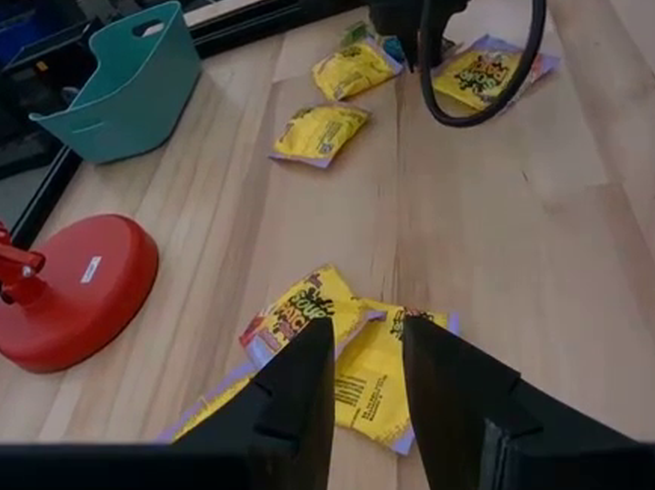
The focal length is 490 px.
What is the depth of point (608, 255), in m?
0.270
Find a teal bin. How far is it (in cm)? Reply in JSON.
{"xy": [118, 121], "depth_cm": 50.0}
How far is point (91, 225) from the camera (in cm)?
43.3
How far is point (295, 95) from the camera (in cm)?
50.0
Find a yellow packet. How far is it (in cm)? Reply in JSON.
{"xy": [359, 65], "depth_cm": 47.5}
